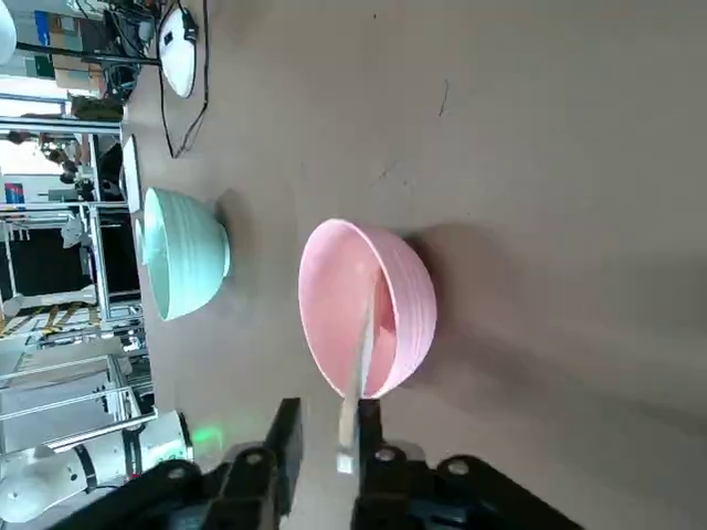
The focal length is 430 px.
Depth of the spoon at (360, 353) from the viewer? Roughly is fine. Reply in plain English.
The range from the camera to the spoon at (360, 353) is 24 cm.
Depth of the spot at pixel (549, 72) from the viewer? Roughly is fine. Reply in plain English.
The range from the camera to the spot at pixel (549, 72) is 20 cm.
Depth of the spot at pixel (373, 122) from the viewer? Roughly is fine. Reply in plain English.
The range from the camera to the spot at pixel (373, 122) is 32 cm.
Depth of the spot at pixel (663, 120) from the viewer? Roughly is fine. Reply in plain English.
The range from the camera to the spot at pixel (663, 120) is 17 cm.
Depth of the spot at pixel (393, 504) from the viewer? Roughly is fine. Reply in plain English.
The range from the camera to the spot at pixel (393, 504) is 8 cm.
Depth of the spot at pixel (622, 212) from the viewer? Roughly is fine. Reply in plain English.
The range from the camera to the spot at pixel (622, 212) is 18 cm.
